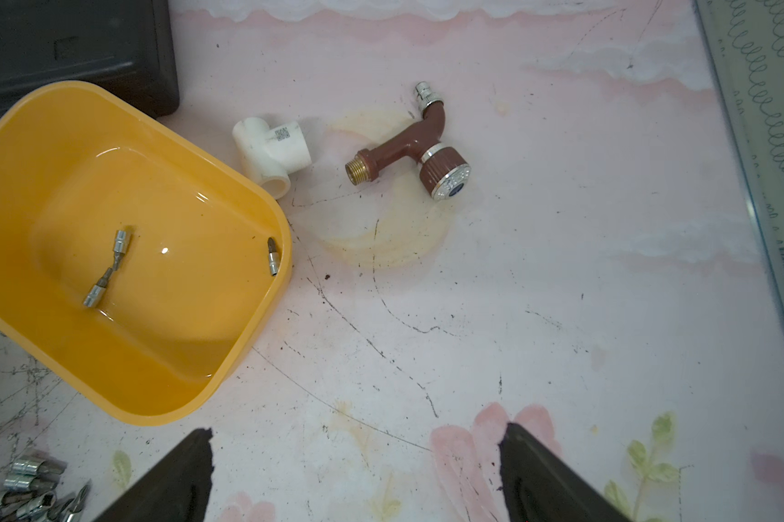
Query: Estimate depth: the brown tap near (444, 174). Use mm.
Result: 252 millimeters
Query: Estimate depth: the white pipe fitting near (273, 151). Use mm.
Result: 257 millimeters
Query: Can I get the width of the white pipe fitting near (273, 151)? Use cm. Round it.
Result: 6 centimeters
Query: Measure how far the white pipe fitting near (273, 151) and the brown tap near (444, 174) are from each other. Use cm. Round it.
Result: 14 centimeters
